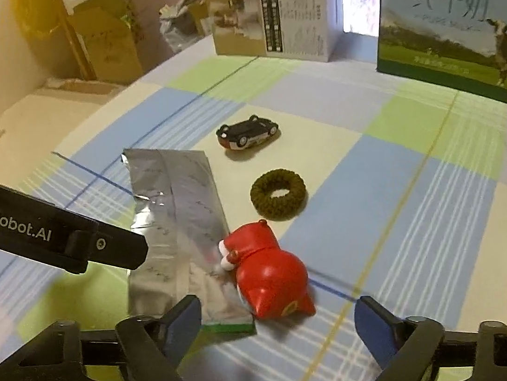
Q1. In camera terms, the target is the red figurine at x=272, y=278: what left/right, up/down and forward/back move should the cardboard box at x=267, y=8 make to get there? Report lengths in centimeters.
A1. right 1.1 / down 32.2 / back 21.2

Q2. Does the red figurine measure more than 2 centimeters in width?
A2. yes

